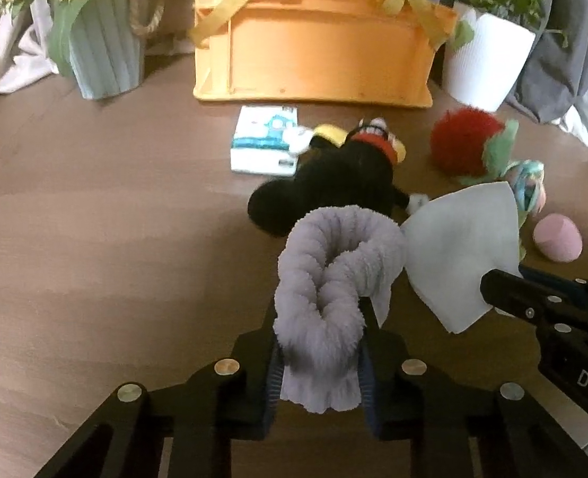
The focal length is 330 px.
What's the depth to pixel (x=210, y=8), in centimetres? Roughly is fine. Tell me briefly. Measured from the camera, pixel (x=210, y=8) is 25 centimetres away.
